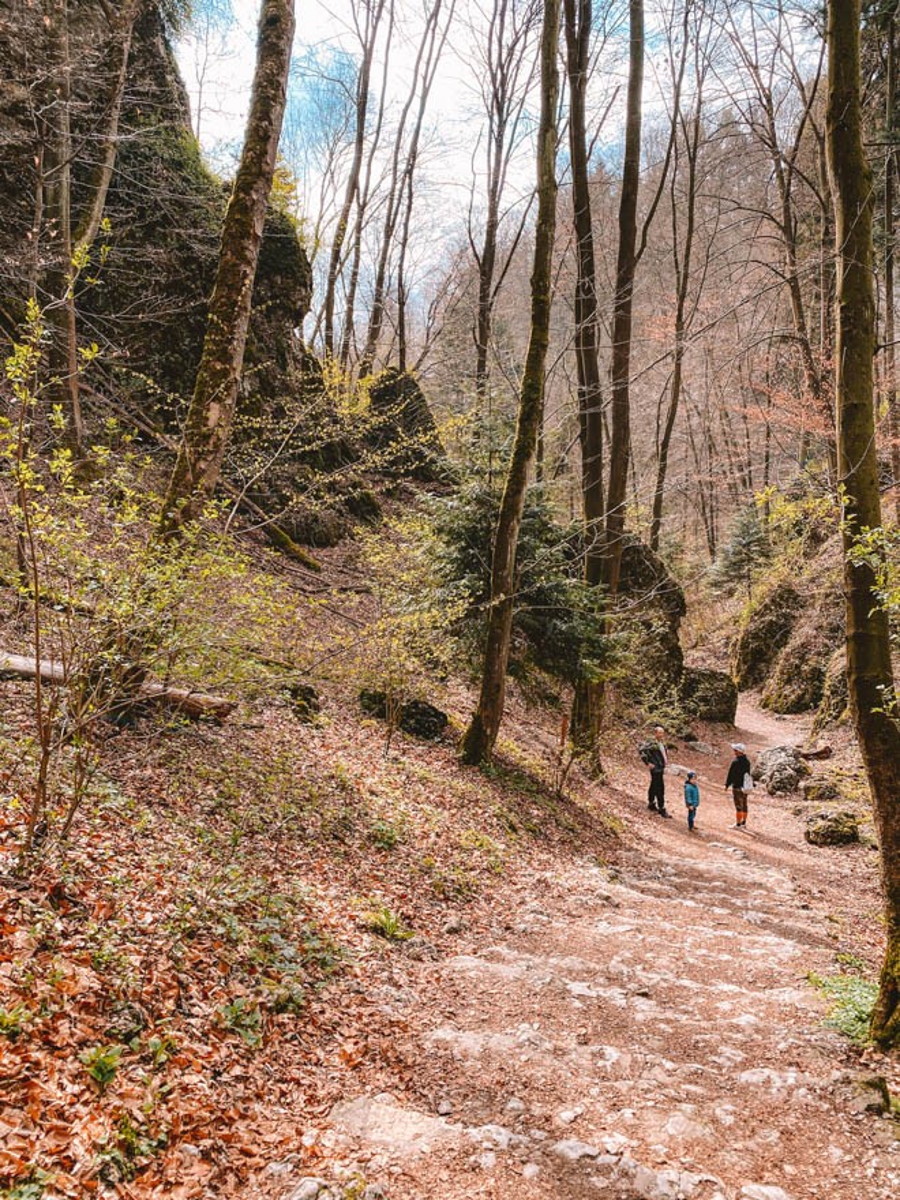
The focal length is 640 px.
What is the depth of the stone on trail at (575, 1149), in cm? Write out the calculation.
Edge pixels: (552, 1147), (599, 1155)
Real size ≈ 20.6 cm
Apparent size = sqrt((599 - 552)^2 + (1155 - 1147)^2) = 48 px
Distance from the camera = focal length * real size / apparent size = 640 * 20.6 / 48 = 274.7 cm
